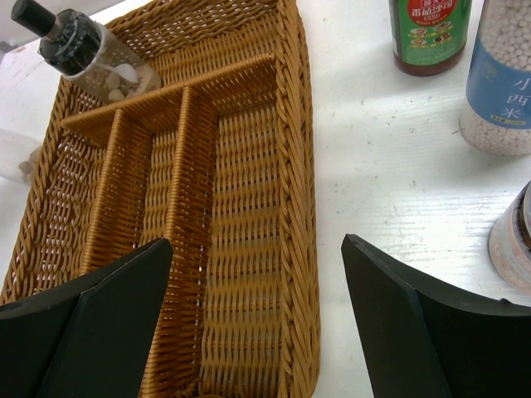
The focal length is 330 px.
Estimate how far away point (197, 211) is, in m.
0.28
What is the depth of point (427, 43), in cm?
23.0
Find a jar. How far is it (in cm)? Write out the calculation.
Pixel: (430, 28)
Edge pixels: (393, 38), (466, 38)
Span in pixels = 466 - 393 = 73 px
Physical span ~ 5.1 cm
Depth = focal length * physical span / span in pixels = 330 * 5.1 / 73 = 23.1 cm
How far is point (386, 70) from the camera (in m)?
0.28
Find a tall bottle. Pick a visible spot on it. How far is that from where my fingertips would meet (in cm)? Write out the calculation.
Where the fingertips would meet: pixel (256, 244), depth ~ 14.9 cm
Tall bottle: pixel (78, 46), depth ~ 29.5 cm
Ahead = object depth - fingertip depth = 29.5 - 14.9 = 14.6 cm
Right of the fingertips ~ -16.8 cm
Down from the fingertips ~ -16.2 cm
Total distance = sqrt(ahead**2 + right**2 + down**2) = sqrt(14.6**2 + (-16.8)**2 + (-16.2)**2) = 27.5 cm
